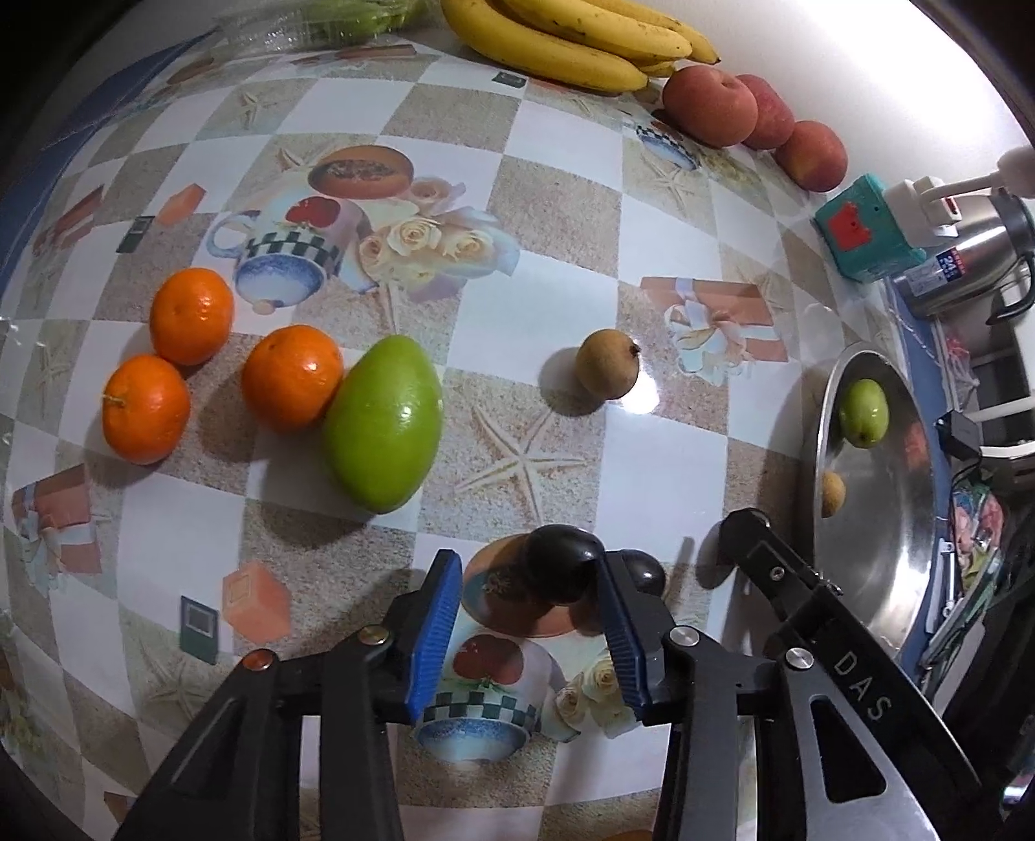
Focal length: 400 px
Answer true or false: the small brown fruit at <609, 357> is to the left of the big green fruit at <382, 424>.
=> false
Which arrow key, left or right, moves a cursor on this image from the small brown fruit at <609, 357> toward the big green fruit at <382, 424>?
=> left
